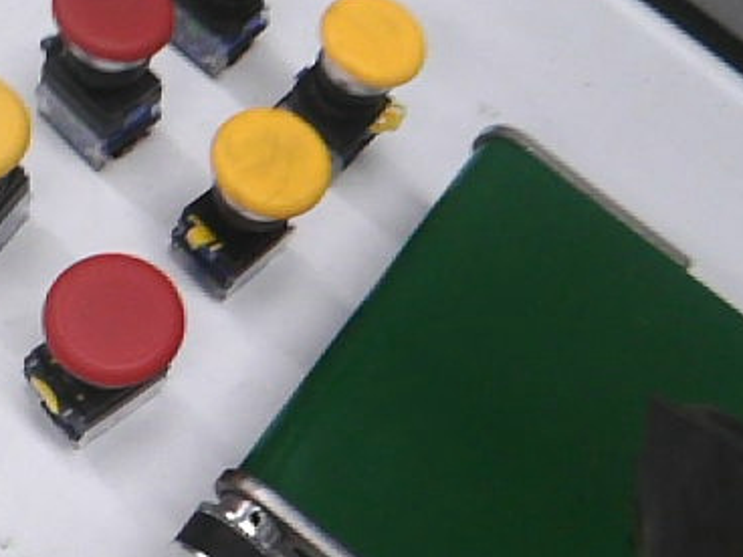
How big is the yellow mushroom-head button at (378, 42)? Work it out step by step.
True size ≈ 3.6 cm
Edges: (332, 6), (416, 71)
Size in pixels = √((416 - 332)² + (71 - 6)²) = 106 px
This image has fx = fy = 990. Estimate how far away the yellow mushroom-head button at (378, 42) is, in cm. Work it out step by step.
Distance = focal length · true size / size in pixels = 990 · 3.6 / 106 = 33.6 cm
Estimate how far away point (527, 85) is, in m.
0.440
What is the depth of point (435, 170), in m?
0.405
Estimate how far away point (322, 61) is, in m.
0.340
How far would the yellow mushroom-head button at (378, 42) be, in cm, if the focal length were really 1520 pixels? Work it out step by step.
Distance = focal length · true size / size in pixels = 1520 · 3.6 / 106 = 51.6 cm
